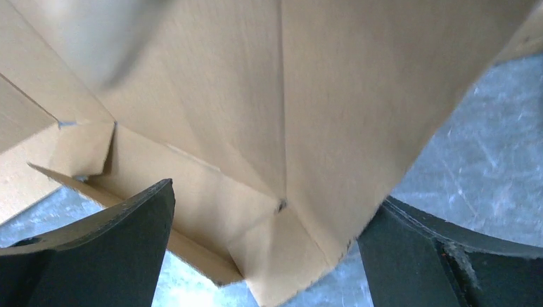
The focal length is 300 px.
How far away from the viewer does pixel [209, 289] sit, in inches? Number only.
8.9

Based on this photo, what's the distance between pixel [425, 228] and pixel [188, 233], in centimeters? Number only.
19.7

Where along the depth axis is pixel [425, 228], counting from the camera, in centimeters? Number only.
8.7

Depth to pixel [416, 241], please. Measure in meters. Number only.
0.085

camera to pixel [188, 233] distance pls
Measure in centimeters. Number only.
24.4

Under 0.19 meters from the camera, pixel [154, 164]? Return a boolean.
false

